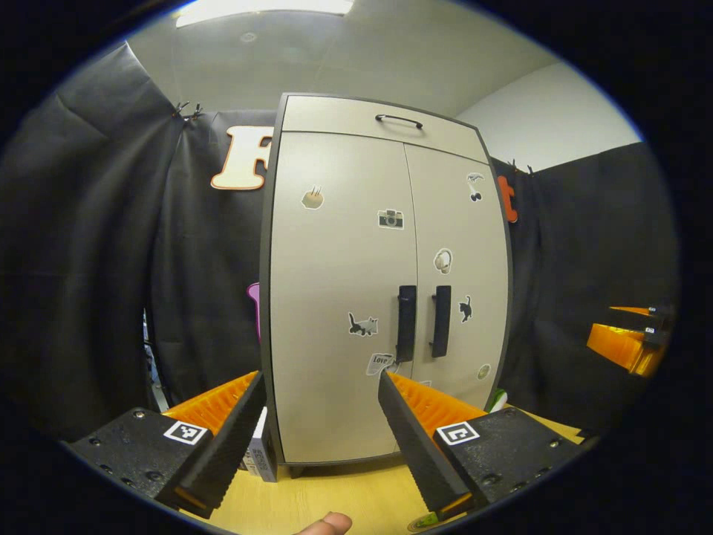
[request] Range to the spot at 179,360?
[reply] 55.0 centimeters.
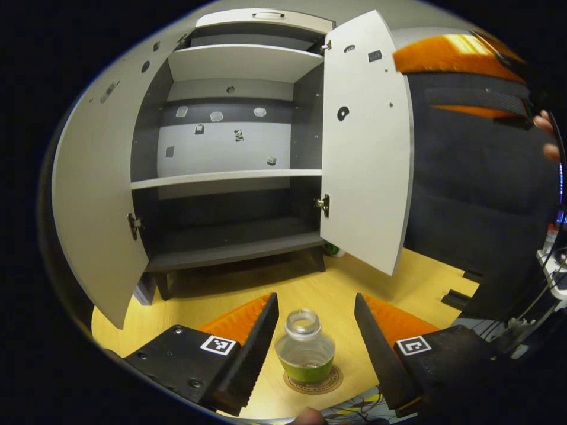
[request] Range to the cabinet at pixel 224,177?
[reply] 37.8 centimeters.
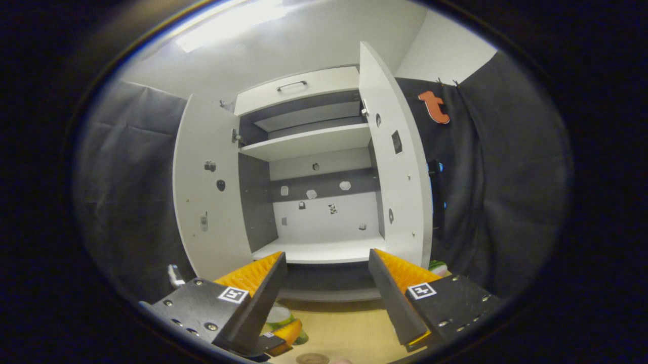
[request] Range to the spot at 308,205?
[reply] 73.9 centimeters.
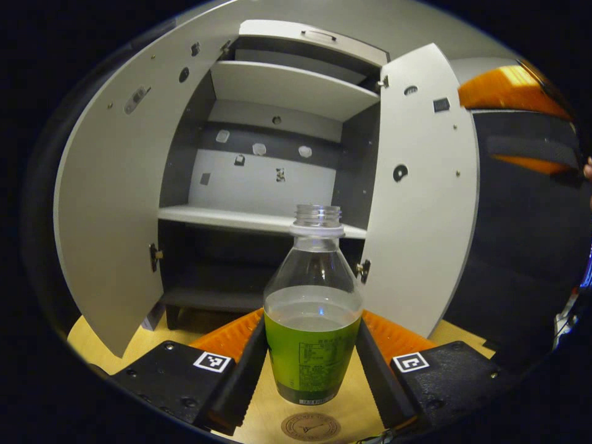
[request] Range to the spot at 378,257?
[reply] 37.2 centimeters.
